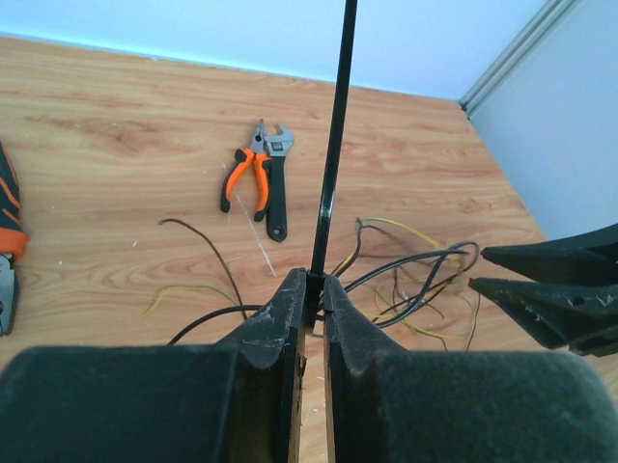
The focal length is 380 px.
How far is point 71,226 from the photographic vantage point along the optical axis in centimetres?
35.7

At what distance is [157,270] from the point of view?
36.8 centimetres

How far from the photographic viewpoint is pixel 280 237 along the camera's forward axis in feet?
1.448

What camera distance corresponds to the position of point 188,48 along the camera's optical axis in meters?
0.548

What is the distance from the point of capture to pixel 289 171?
511 mm

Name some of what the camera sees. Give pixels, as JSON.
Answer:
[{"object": "zip tie", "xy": [334, 145]}]

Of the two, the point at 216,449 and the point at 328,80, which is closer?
the point at 216,449

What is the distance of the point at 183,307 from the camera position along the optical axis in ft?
1.180

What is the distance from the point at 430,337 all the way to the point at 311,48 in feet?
1.584

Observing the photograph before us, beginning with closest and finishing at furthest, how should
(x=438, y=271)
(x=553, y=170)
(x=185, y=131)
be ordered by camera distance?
1. (x=185, y=131)
2. (x=438, y=271)
3. (x=553, y=170)

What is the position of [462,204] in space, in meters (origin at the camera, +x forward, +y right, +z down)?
(0.633, 0.248, -0.051)

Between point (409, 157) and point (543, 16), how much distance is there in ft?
1.316

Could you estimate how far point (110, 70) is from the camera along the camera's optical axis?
47.8cm

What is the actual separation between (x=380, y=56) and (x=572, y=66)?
359 millimetres

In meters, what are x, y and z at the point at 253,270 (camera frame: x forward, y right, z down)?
(0.410, -0.067, 0.039)

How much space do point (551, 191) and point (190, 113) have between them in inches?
26.67

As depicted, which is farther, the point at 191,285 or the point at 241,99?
the point at 241,99

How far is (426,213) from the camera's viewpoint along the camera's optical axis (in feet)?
1.908
